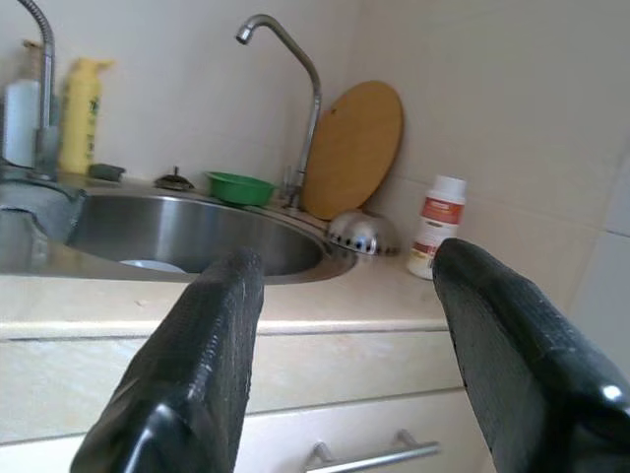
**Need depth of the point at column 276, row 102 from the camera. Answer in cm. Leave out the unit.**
88.1

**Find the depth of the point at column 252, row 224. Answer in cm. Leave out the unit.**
75.3

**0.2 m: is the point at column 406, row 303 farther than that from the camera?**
Yes

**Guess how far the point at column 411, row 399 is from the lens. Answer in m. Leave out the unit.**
0.405

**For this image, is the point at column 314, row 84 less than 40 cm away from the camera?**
No

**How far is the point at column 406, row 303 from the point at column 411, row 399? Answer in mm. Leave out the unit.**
98

